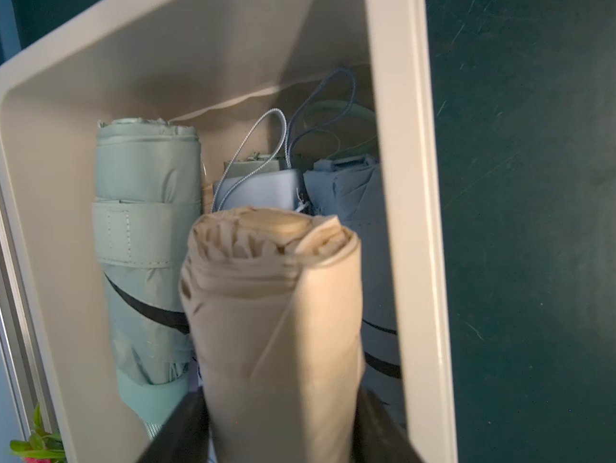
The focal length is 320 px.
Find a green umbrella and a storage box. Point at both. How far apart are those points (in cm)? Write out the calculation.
Green umbrella: pixel (148, 212), depth ~ 15.5 cm
Storage box: pixel (407, 153), depth ~ 8.7 cm
Offset across the image ~ 9.9 cm
Depth offset = 15.5 - 8.7 = 6.8 cm
Total distance = sqrt(offset across the image**2 + depth offset**2) = sqrt(9.9**2 + 6.8**2) = 12.0 cm
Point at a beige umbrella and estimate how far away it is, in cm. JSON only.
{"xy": [272, 325], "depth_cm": 7.0}
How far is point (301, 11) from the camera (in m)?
0.125
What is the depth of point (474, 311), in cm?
21.2
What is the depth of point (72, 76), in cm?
15.3
